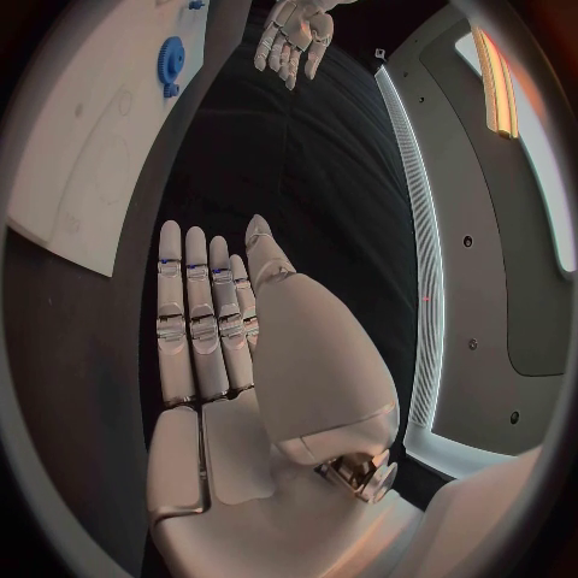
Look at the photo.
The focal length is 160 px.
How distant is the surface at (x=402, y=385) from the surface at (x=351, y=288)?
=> approx 79.5 centimeters
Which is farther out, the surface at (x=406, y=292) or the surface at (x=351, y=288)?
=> the surface at (x=406, y=292)
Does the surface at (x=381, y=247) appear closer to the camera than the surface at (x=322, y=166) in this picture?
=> no
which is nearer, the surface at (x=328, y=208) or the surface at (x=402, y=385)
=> Looks like the surface at (x=328, y=208).
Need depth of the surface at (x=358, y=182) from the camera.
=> It's about 87.6 centimeters away.
